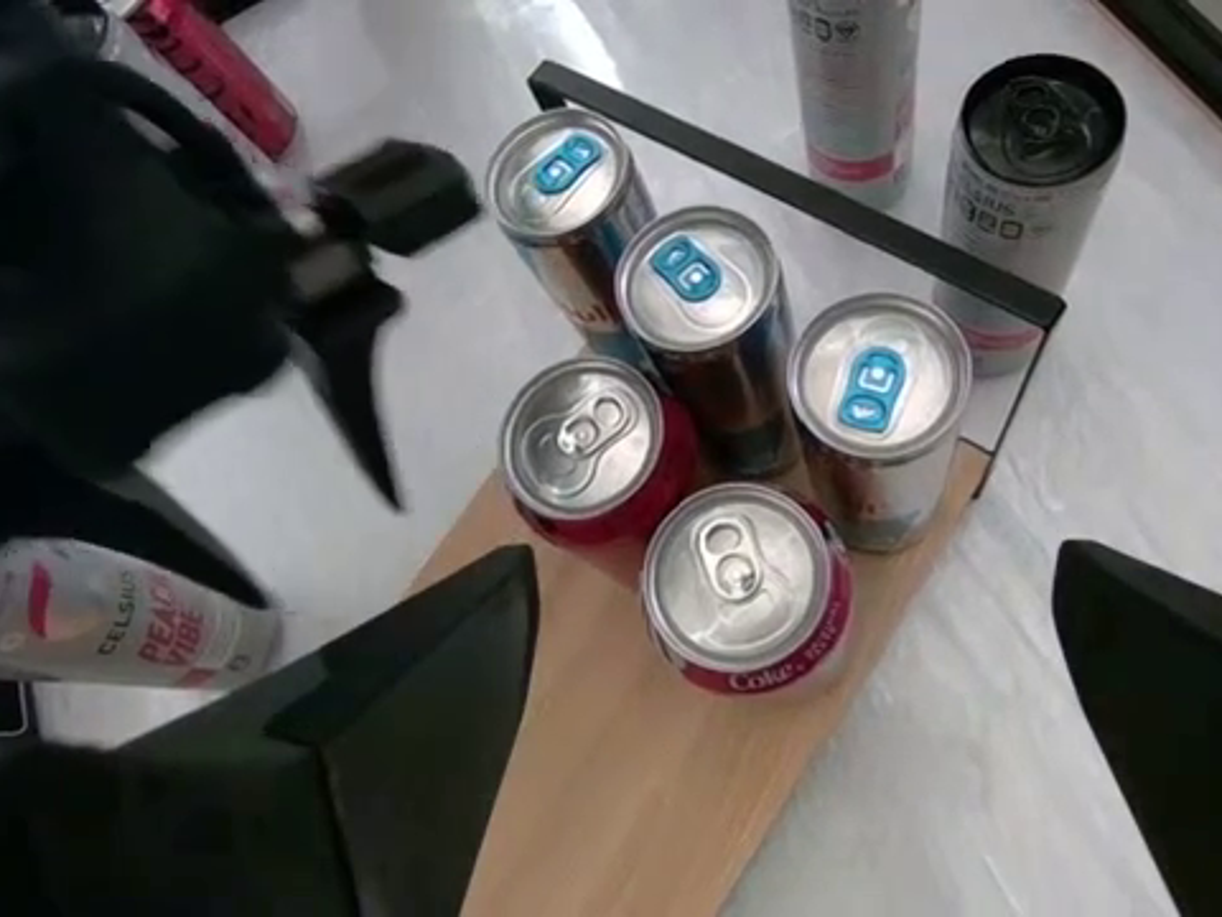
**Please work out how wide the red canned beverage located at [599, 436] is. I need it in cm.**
6 centimetres

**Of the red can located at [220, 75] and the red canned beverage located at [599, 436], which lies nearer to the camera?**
The red canned beverage

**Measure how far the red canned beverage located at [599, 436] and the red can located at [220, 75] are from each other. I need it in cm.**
43 centimetres

